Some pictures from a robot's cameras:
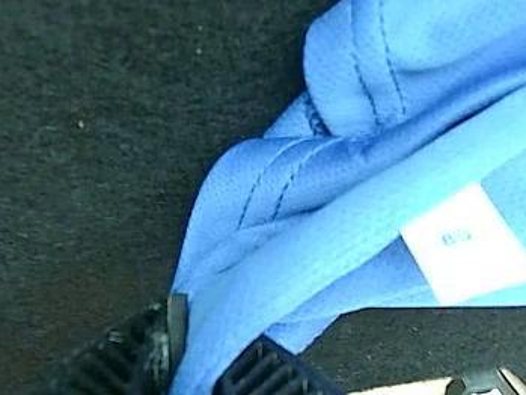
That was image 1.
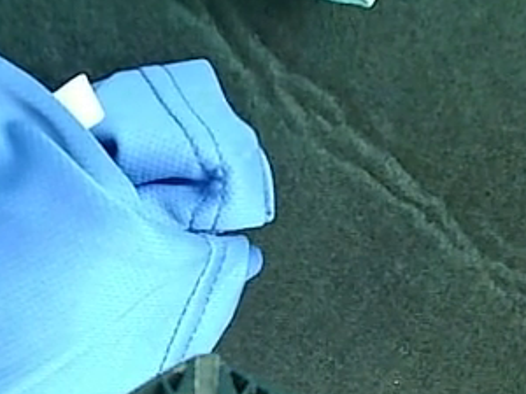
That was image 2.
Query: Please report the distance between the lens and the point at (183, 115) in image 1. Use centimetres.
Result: about 14.6 cm
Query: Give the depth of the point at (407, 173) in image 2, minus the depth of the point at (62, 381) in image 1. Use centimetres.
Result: 12.6 cm
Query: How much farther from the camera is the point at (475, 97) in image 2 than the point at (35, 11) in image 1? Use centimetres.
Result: 9.4 cm
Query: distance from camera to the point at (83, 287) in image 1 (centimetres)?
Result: about 16.8 cm
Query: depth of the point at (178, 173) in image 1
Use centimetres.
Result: about 15.4 cm
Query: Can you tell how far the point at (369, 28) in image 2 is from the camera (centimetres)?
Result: about 21.9 cm
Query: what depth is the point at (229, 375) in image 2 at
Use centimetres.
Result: about 12.6 cm
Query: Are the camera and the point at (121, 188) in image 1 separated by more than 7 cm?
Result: yes
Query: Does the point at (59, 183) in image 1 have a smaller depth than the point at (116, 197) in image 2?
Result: yes
